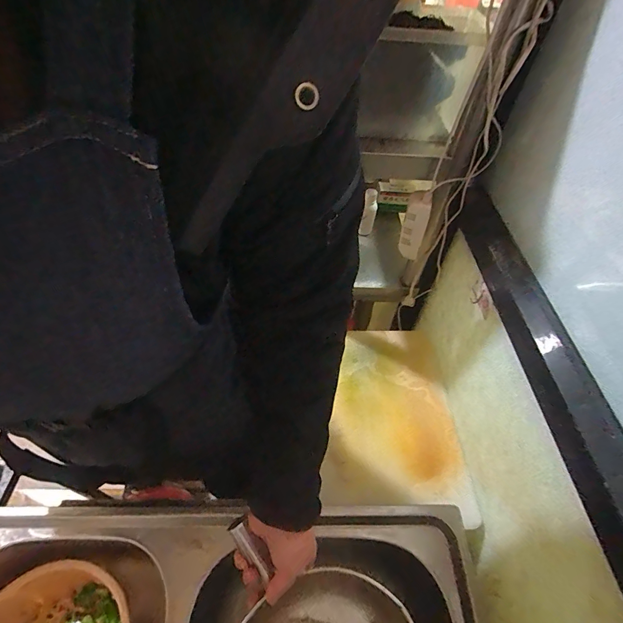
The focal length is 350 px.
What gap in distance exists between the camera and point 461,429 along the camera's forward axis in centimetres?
66.9

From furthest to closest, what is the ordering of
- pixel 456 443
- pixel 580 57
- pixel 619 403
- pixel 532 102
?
pixel 456 443 → pixel 532 102 → pixel 580 57 → pixel 619 403

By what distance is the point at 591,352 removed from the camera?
1.273 ft

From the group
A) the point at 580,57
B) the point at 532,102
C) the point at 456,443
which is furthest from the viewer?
the point at 456,443

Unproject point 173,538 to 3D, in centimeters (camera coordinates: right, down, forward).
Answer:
(-19.1, 31.6, 49.4)

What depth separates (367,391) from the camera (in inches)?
29.02

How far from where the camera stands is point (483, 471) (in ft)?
1.97

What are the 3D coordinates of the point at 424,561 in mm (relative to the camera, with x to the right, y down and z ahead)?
(159, 351, 499)

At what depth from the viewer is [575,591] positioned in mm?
400

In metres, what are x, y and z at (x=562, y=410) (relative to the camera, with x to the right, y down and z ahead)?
(0.263, 0.104, 0.371)

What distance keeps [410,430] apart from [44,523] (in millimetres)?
604

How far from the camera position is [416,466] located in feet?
2.12

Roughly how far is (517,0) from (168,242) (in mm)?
493

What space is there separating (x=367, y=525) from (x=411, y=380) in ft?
1.02

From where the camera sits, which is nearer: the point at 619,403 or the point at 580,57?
the point at 619,403

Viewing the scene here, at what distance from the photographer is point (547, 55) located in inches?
17.70

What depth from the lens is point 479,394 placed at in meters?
0.62

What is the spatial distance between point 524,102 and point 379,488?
63.8 centimetres

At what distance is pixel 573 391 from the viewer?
0.36 m

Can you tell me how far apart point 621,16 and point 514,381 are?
16.93 inches

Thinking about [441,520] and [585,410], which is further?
[441,520]

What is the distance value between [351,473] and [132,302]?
489 mm

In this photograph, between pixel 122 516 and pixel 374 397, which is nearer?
pixel 122 516
